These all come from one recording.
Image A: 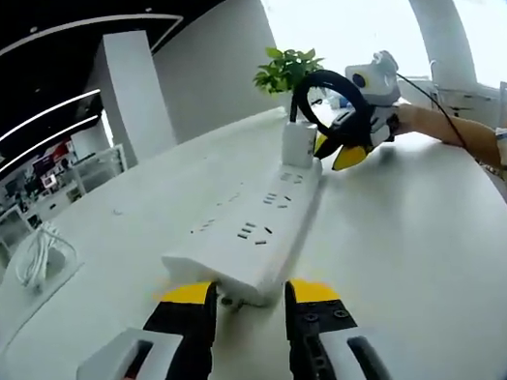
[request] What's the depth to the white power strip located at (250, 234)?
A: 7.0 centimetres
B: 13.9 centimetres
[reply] B
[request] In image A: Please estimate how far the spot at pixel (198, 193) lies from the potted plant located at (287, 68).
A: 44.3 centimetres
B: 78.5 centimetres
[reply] B
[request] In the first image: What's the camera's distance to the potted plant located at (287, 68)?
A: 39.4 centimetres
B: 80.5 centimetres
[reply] B
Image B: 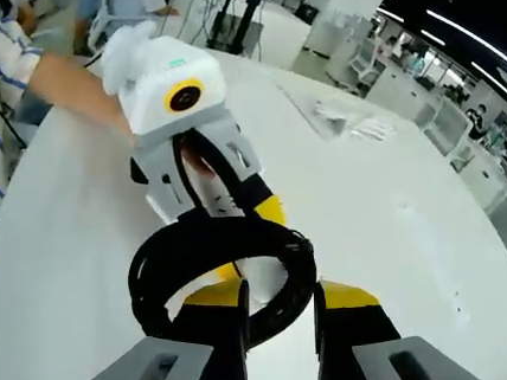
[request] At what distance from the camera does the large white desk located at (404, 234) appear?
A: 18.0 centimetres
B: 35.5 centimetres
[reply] B
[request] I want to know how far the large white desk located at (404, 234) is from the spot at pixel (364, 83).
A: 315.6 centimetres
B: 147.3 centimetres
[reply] A
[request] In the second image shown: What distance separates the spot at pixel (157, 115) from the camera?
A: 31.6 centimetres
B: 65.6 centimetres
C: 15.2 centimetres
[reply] C
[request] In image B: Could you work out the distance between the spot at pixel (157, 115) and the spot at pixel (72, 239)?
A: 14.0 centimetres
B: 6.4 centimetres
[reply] A
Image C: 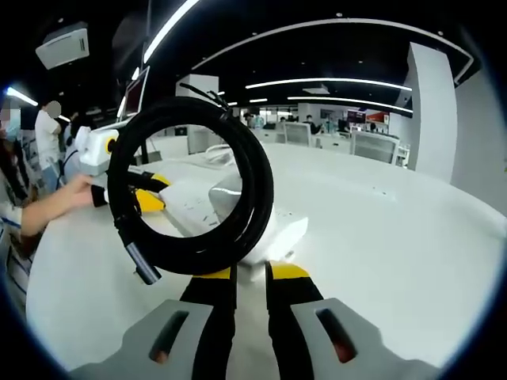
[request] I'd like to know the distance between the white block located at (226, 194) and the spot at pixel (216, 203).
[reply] 1.3 centimetres
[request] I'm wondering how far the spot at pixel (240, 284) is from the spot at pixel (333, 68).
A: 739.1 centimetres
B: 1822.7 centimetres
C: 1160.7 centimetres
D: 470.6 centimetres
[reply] D
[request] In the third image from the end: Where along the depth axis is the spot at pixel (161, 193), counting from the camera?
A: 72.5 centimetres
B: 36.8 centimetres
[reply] B
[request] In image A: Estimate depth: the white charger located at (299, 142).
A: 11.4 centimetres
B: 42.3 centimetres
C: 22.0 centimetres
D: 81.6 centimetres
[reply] C
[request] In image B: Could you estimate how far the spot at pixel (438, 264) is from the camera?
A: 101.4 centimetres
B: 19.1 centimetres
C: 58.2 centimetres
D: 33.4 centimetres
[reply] D
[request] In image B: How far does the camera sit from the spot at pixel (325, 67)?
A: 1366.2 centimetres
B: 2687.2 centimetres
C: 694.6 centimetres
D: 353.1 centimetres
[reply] D
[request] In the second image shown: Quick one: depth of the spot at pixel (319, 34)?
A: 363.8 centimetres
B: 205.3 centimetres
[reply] A
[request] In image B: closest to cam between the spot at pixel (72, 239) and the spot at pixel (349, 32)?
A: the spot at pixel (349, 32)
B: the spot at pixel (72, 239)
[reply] B
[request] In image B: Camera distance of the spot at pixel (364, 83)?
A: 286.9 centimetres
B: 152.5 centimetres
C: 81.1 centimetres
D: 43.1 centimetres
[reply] A
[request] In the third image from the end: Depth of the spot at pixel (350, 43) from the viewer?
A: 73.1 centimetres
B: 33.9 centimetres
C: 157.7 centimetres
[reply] C
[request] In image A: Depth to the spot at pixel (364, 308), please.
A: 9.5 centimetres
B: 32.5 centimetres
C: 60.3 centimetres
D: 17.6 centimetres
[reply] A
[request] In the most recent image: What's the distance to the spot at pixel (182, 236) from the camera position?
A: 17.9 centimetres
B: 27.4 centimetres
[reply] A
